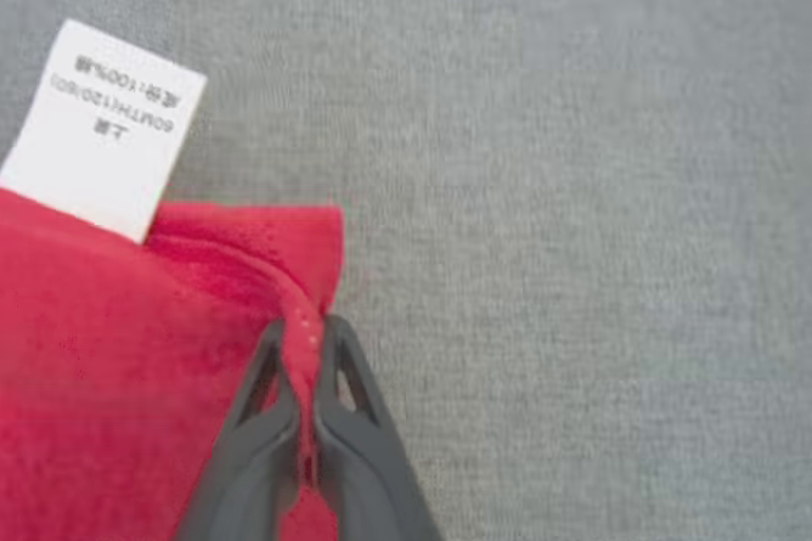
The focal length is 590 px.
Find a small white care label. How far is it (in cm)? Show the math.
Location: (103, 131)
Opposite edges: (68, 213), (137, 48)
Apparent size = √((137 − 68)² + (213 − 48)²) = 179 px
True size ≈ 3.5 cm
Depth = focal length × true size ÷ apparent size = 590 × 3.5 ÷ 179 = 11.5 cm
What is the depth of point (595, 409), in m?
0.153
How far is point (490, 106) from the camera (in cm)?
17.5
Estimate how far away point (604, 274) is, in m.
0.163
